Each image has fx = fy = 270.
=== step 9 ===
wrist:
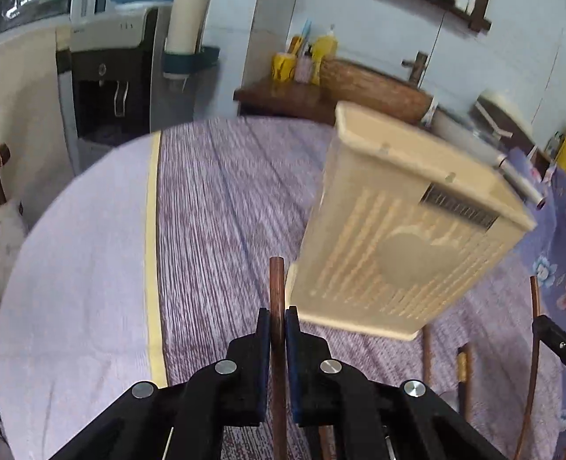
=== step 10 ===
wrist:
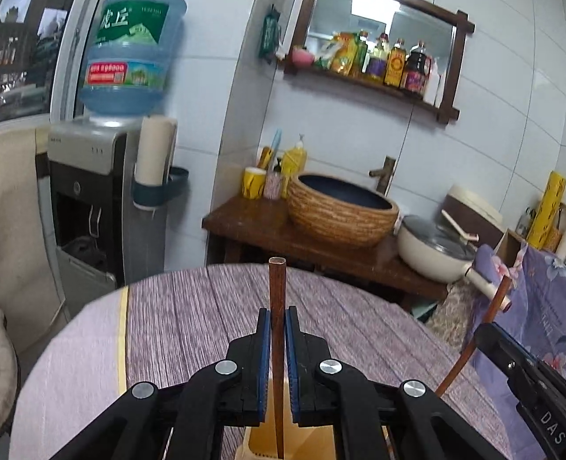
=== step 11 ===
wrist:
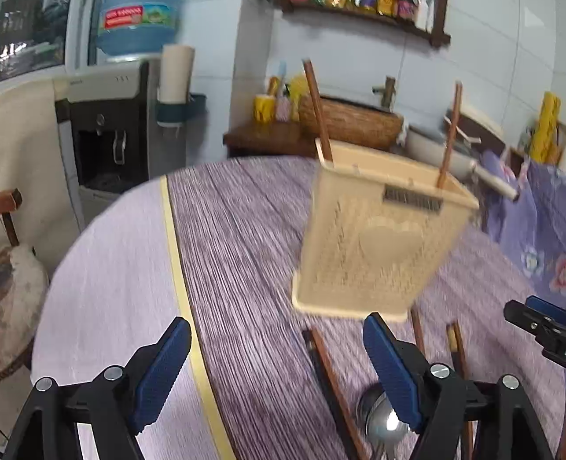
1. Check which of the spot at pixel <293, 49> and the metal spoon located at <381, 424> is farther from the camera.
spot at pixel <293, 49>
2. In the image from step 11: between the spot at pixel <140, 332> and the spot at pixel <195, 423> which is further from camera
spot at pixel <140, 332>
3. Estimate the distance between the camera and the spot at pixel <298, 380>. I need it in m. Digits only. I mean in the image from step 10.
0.071
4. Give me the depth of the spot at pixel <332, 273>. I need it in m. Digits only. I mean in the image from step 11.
0.234
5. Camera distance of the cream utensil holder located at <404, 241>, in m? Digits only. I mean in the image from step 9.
0.142
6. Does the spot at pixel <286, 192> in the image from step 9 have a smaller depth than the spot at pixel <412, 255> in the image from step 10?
Yes.
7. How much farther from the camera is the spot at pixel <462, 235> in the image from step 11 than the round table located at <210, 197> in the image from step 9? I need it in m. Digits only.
0.164
